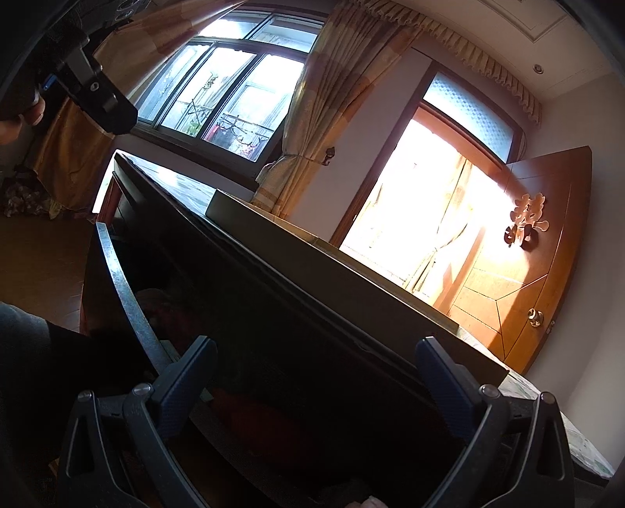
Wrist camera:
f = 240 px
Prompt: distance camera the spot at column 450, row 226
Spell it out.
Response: Two hundred sixty-six centimetres.

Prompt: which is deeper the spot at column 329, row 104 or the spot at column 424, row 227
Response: The spot at column 424, row 227.

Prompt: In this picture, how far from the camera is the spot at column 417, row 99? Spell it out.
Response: One hundred ten centimetres.

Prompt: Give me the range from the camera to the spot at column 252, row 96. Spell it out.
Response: One hundred twenty centimetres.

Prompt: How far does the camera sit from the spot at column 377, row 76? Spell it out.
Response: One hundred two centimetres.

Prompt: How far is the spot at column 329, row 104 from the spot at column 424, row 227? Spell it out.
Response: Two hundred twelve centimetres.

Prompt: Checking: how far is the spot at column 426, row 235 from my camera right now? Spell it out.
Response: Two hundred seventy-two centimetres.

